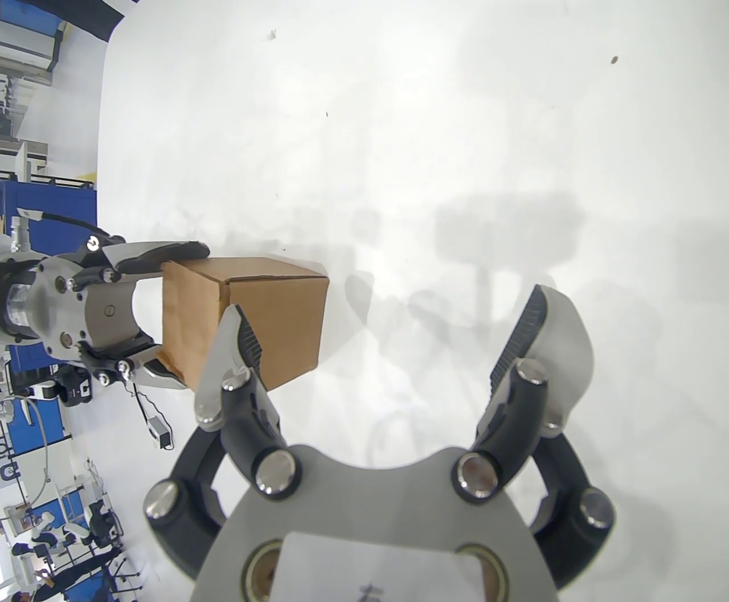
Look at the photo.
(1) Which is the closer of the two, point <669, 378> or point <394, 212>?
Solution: Point <669, 378>.
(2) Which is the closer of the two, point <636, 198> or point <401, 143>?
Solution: Point <636, 198>.
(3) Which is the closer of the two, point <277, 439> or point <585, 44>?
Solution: Point <277, 439>.
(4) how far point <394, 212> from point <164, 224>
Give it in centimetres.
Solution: 34.0 cm.
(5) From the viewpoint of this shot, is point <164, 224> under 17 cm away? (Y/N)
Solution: N.
